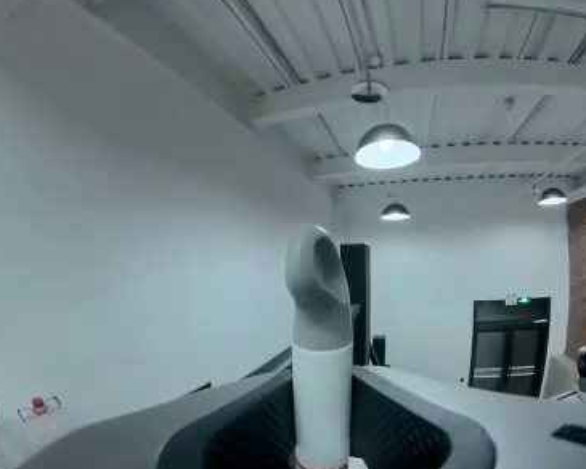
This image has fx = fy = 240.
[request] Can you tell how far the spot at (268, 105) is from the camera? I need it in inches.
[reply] 98.8 in.
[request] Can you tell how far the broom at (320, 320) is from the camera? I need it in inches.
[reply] 3.4 in.
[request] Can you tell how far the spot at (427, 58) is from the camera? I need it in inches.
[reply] 71.2 in.
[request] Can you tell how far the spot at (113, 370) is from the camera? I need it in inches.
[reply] 47.7 in.
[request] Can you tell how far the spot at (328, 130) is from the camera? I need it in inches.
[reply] 134.9 in.
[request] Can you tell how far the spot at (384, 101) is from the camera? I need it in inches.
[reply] 102.3 in.
